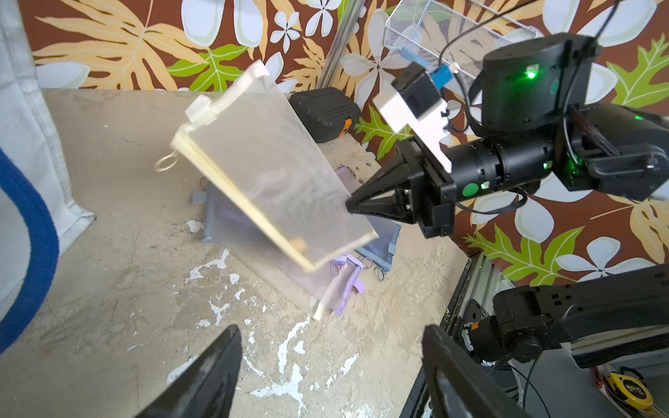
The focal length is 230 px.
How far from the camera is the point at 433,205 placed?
0.23 m

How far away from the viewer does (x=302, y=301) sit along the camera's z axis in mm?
357

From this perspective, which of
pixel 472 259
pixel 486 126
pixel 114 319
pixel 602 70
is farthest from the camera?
pixel 472 259

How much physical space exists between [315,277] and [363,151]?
466 mm

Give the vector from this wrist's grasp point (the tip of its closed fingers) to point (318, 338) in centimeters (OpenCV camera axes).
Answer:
(-2.0, 12.8, 24.2)

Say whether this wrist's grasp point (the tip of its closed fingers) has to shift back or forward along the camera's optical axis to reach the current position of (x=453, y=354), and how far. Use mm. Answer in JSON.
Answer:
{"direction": "back", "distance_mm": 18}

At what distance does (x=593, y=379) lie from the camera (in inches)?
21.87

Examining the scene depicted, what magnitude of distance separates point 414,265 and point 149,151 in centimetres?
55.2

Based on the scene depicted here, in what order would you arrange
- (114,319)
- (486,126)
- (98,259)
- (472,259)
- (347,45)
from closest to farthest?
(486,126) < (114,319) < (98,259) < (472,259) < (347,45)

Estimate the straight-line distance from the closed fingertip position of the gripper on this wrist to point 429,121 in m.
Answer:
0.18

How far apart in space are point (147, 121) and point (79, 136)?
0.320 ft

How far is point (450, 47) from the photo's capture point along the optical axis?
595mm

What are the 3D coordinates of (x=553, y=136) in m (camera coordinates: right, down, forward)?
(0.205, -0.061, 0.218)

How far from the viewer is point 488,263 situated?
668 mm

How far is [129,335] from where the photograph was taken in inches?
9.87

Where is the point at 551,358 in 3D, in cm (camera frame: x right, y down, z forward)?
(49.6, 32.5, 53.3)

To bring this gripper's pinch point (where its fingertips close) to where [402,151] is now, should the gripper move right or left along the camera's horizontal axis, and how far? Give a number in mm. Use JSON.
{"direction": "right", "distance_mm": 77}

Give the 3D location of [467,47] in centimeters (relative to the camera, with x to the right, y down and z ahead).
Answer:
(32.8, -36.4, 57.1)

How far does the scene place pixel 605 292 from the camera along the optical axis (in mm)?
316

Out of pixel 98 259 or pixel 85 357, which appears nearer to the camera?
pixel 85 357

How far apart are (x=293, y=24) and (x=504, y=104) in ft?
2.02

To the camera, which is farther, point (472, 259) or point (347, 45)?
point (347, 45)

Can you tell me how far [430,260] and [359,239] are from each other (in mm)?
340

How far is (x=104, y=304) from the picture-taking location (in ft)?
0.84

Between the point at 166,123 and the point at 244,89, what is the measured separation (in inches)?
13.74

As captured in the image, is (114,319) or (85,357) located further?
(114,319)

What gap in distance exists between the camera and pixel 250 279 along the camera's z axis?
34.3 centimetres
